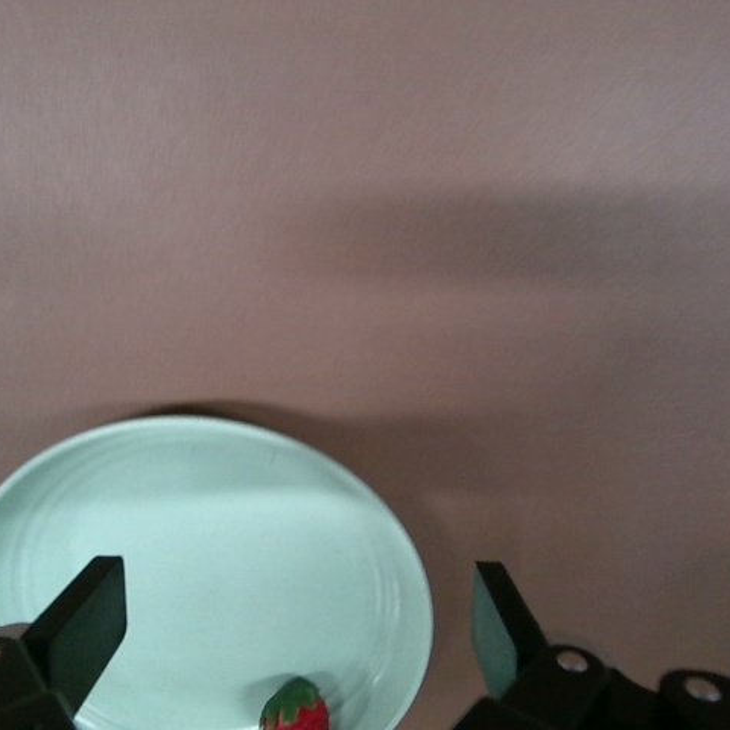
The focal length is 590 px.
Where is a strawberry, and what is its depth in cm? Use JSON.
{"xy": [295, 709], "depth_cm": 26.6}
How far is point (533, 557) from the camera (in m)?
0.268
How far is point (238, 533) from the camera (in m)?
0.256
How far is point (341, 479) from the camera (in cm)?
23.0
